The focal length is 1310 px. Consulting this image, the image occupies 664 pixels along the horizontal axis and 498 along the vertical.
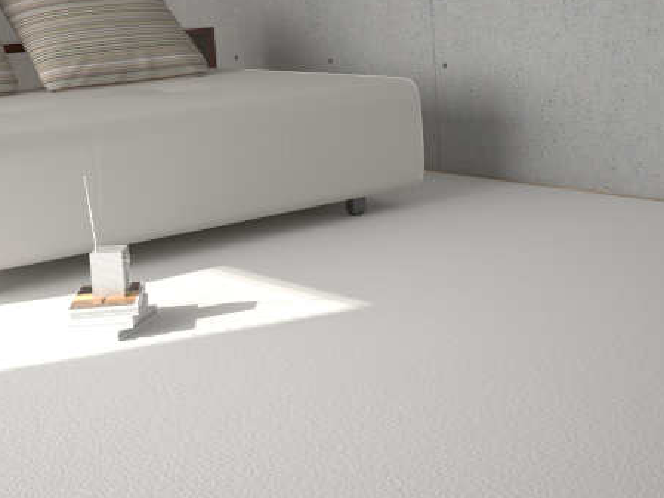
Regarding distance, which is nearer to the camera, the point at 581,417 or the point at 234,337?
the point at 581,417

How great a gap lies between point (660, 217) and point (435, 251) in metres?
0.92

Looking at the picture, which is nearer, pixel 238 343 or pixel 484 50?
pixel 238 343

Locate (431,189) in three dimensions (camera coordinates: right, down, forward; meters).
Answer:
(0.43, -0.26, 5.64)

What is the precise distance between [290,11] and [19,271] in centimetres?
271

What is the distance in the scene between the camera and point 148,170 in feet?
14.6

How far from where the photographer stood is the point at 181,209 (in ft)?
15.0

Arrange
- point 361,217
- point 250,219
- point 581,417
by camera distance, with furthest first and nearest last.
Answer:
point 361,217 > point 250,219 > point 581,417

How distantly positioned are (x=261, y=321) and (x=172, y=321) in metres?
0.26

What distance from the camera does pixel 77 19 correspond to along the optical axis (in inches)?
222

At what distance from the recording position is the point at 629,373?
10.2 feet

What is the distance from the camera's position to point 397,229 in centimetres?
486

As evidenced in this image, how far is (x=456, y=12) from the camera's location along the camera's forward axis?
5815mm

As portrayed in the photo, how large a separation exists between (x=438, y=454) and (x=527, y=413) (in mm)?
292

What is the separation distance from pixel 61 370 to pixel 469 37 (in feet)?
9.74

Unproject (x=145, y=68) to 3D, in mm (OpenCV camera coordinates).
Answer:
(-816, -789, 5708)

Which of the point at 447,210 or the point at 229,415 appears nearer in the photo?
the point at 229,415

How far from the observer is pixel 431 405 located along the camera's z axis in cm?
297

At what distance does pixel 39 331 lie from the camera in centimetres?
380

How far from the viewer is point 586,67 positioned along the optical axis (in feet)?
17.3

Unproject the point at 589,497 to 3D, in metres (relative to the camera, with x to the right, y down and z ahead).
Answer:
(0.47, 0.45, 2.43)

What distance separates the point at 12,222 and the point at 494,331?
163cm

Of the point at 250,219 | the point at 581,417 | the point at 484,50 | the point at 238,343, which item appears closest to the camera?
the point at 581,417
